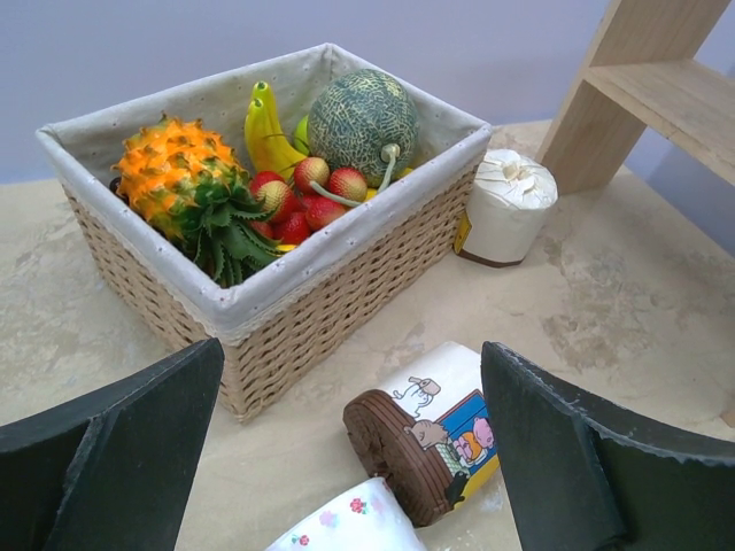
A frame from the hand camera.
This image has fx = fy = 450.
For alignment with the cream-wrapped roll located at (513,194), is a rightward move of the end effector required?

Yes.

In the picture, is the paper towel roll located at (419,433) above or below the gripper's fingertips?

Below.

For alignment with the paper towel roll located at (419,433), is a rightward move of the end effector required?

Yes.

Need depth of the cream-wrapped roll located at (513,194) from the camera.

~0.512 m.

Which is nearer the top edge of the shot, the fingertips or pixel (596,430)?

The fingertips.

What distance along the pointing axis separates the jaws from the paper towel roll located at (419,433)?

~0.051 m.

